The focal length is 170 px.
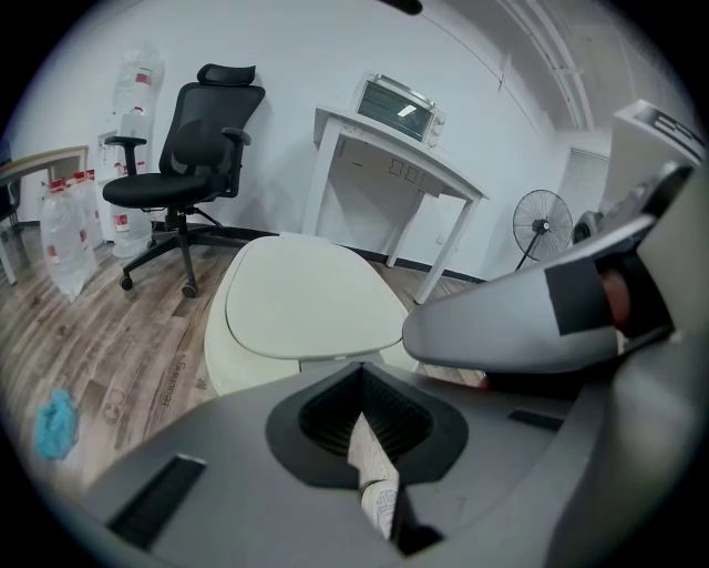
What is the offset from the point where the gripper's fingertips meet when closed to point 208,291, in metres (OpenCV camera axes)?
(-0.665, -0.011, 0.485)

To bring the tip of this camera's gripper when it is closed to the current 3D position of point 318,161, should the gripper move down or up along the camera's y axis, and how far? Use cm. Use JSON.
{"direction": "up", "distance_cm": 46.1}

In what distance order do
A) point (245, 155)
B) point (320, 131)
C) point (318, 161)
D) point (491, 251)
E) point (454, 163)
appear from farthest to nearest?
point (491, 251) → point (454, 163) → point (245, 155) → point (320, 131) → point (318, 161)

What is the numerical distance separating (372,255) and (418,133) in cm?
95.3

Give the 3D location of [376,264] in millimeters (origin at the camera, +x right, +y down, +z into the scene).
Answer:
(157, -146, 1415)

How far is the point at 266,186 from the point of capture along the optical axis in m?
0.925

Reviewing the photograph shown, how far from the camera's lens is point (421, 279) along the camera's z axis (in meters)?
1.474

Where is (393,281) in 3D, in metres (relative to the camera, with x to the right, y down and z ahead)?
(0.274, -0.003, 1.247)

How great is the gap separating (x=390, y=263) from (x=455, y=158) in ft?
3.516

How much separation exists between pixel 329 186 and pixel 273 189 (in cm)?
37.5

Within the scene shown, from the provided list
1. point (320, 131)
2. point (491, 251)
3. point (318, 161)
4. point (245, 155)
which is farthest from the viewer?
point (491, 251)

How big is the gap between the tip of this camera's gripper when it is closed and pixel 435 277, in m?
0.992

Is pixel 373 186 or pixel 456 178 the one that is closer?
pixel 456 178

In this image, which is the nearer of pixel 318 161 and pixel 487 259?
pixel 318 161

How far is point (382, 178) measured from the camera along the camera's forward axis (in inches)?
42.50

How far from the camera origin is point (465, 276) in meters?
1.890

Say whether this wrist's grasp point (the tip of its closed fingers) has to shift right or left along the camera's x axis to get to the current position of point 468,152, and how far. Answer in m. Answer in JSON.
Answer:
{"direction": "right", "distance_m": 0.935}

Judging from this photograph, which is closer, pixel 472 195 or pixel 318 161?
pixel 318 161

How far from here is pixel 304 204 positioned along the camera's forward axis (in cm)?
105.5

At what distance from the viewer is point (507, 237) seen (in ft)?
5.754

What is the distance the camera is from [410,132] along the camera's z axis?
57.4 centimetres

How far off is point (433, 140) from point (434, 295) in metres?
1.063

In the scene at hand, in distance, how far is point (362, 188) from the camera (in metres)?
1.089

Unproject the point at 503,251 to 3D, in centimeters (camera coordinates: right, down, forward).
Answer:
(202.5, -42.2, 187.3)

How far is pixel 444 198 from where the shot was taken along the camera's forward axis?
1276 millimetres

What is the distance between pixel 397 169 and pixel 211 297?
1.050 m

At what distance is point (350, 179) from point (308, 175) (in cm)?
28.2
